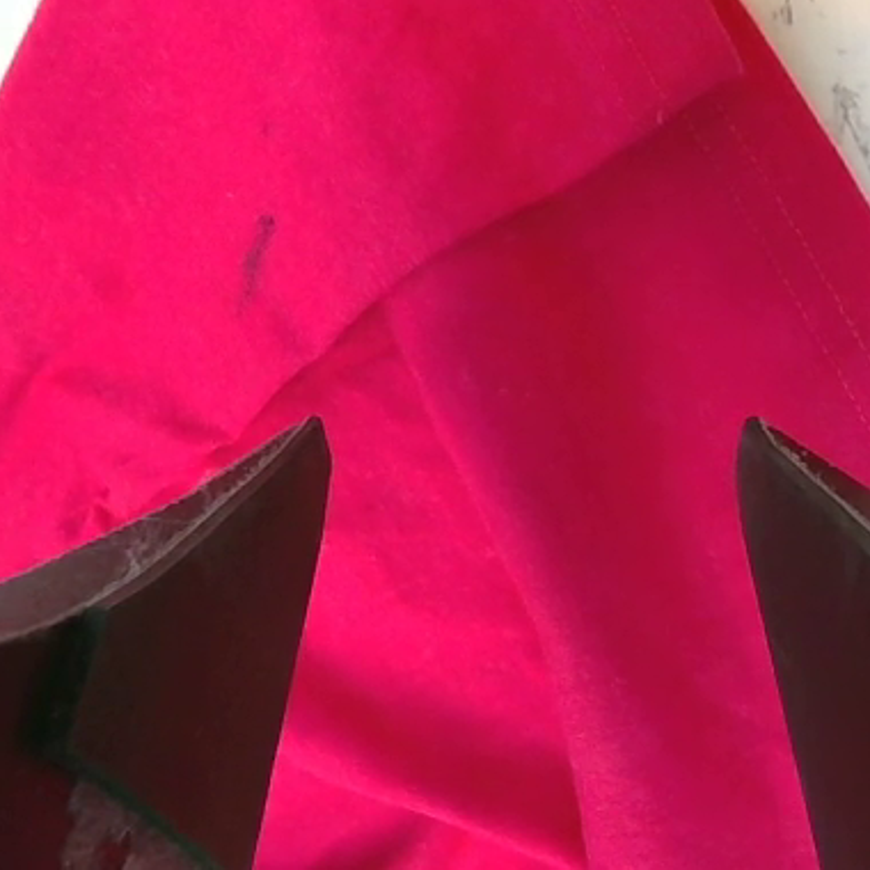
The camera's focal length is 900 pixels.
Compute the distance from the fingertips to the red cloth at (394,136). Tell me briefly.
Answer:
Around 6.9 cm to the red cloth at (394,136).
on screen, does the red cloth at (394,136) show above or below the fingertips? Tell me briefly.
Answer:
The red cloth at (394,136) appears above the fingertips in the picture.
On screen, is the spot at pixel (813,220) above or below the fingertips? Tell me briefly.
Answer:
In the photo, the spot at pixel (813,220) is above the fingertips.
